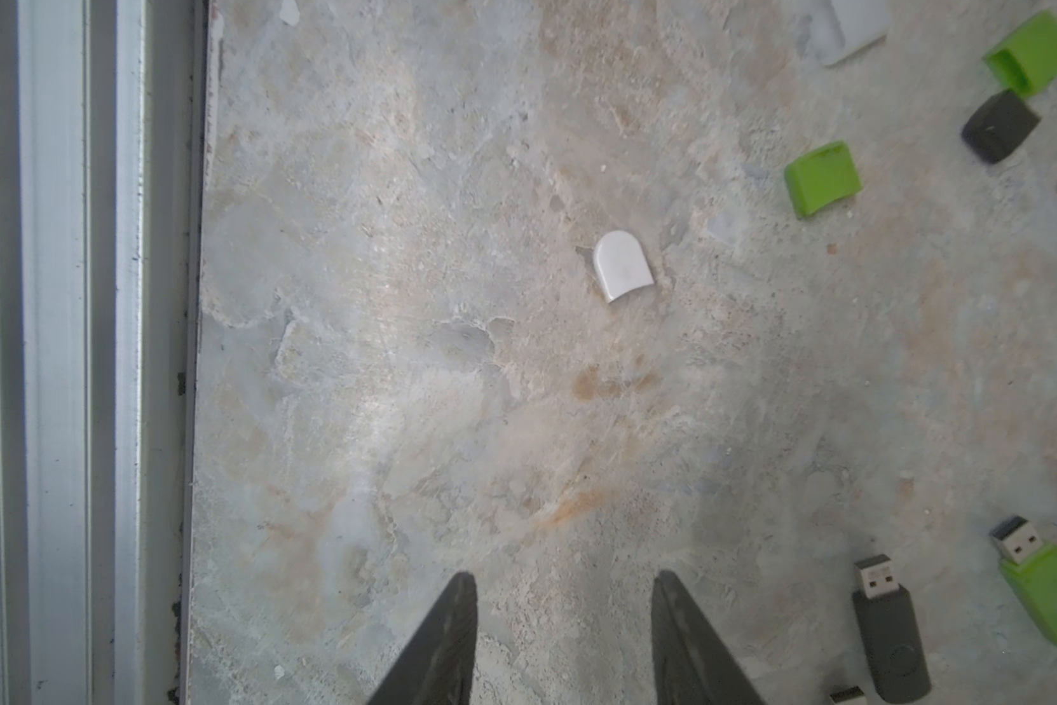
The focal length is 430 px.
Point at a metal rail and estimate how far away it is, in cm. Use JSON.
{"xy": [70, 337], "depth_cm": 14.6}
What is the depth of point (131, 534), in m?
0.151
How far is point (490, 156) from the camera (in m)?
0.147
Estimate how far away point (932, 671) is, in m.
0.170
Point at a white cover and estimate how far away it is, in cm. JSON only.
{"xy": [621, 266], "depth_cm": 14.6}
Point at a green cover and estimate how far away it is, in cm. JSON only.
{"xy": [822, 178], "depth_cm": 14.3}
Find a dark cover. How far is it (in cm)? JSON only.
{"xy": [999, 124], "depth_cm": 14.2}
